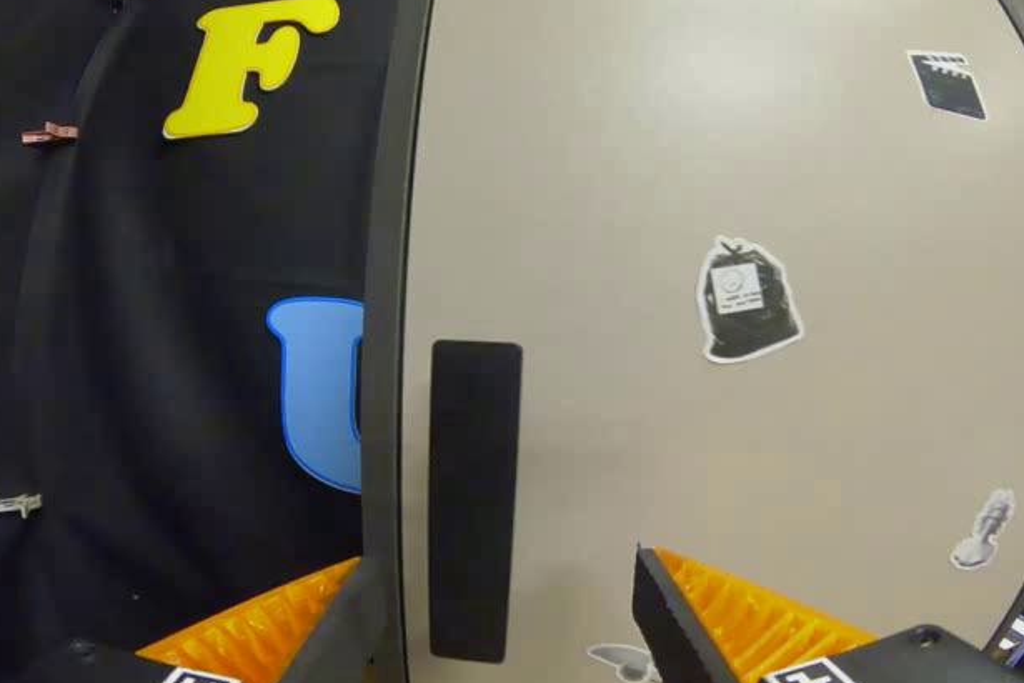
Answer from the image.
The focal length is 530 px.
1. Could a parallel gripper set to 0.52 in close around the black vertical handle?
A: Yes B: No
B
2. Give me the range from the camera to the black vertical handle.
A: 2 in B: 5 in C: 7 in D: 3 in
C
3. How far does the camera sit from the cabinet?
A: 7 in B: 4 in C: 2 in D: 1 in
A
